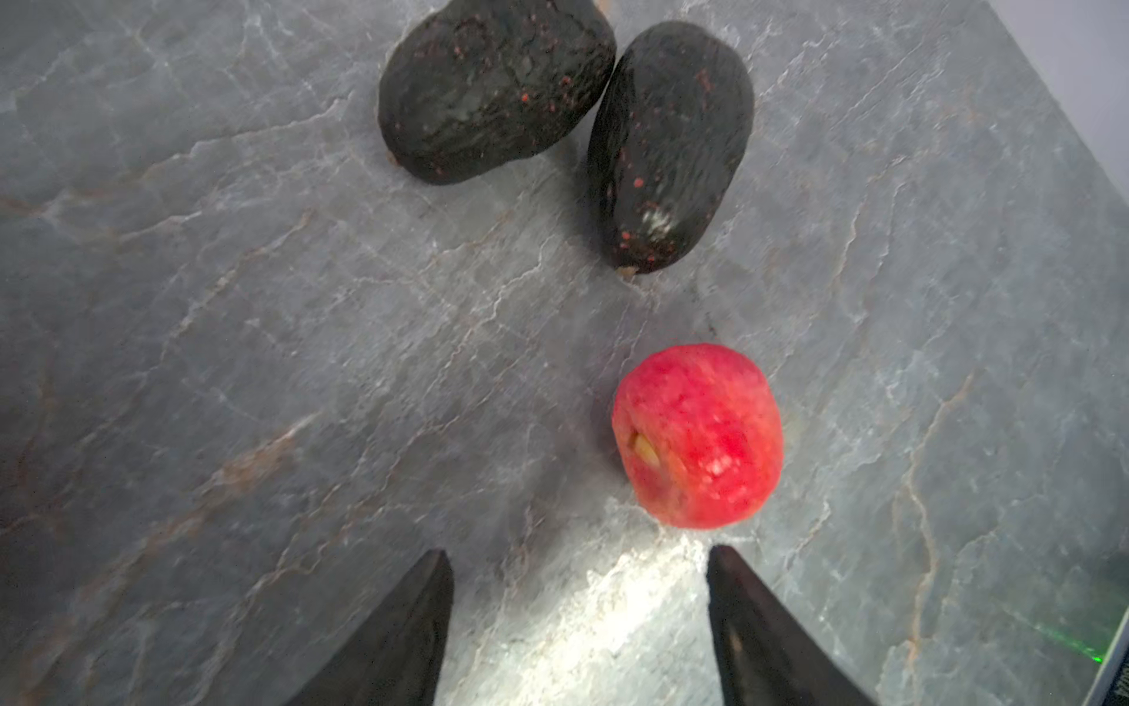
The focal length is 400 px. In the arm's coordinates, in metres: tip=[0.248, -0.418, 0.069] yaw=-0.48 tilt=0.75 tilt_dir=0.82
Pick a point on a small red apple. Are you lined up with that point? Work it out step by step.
Small red apple: at (695, 437)
Spot straight below the gripper: (530, 536)
Error right in the image: about 0.040 m
Error up in the image: about 0.032 m
Image right, in the arm's axes = (cos(yaw), sin(yaw)) = (cos(-0.48), sin(-0.48)) = (0.887, -0.462)
Image up, in the arm's axes = (-sin(yaw), cos(yaw)) = (0.462, 0.887)
Move = error right * image right + error up * image up = 0.040 * (0.887, -0.462) + 0.032 * (0.462, 0.887) = (0.050, 0.010) m
Target = tip + move = (0.248, -0.418) + (0.050, 0.010) = (0.298, -0.408) m
Distance to move = sqrt(0.050^2 + 0.010^2) = 0.051 m
Lined up (within 0.02 m)? 0.051 >= 0.02, so no
